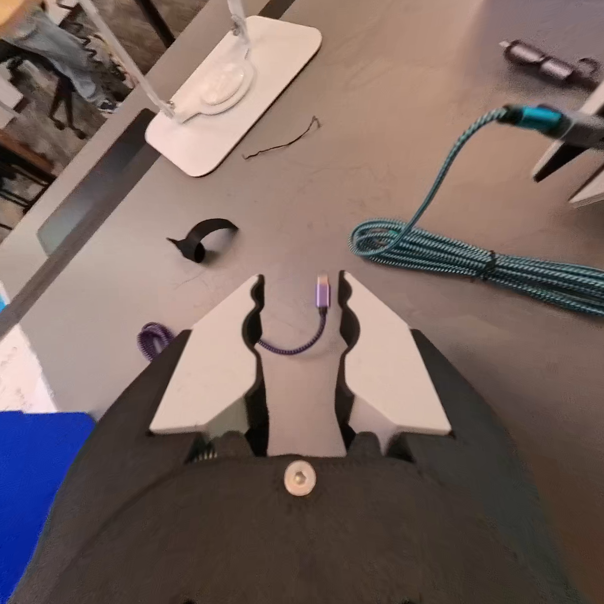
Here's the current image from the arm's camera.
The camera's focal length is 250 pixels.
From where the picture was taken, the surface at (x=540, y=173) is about 13.6 centimetres away.
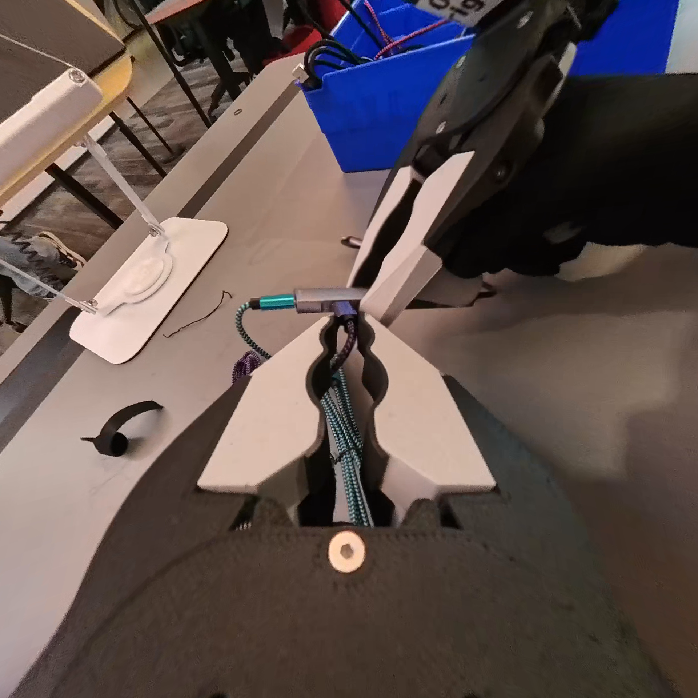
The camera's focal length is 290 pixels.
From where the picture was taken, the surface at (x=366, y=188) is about 34.4 centimetres away.
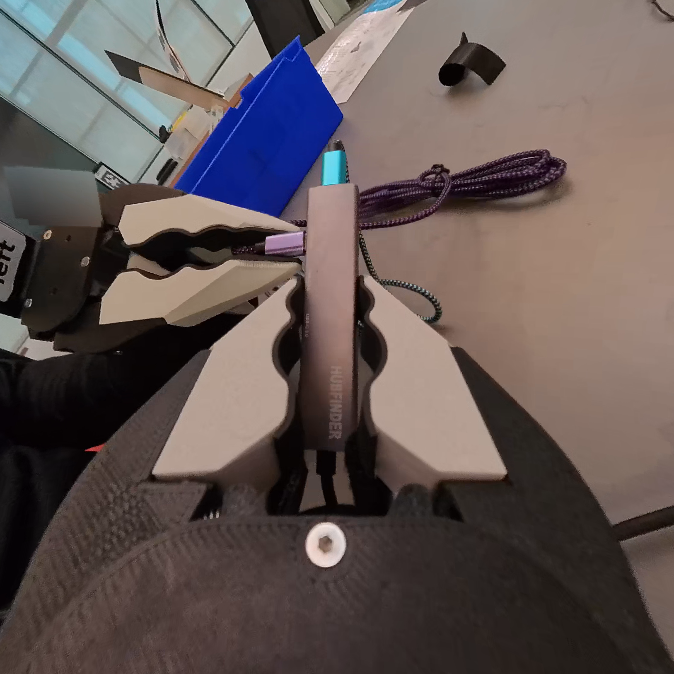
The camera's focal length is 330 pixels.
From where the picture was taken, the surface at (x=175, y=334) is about 22.2 centimetres away.
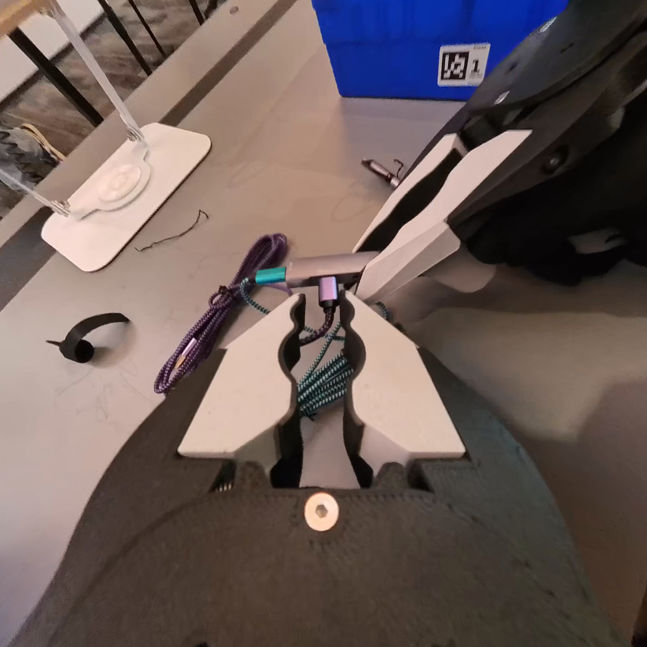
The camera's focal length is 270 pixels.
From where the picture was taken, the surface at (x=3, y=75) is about 269.0 centimetres away.
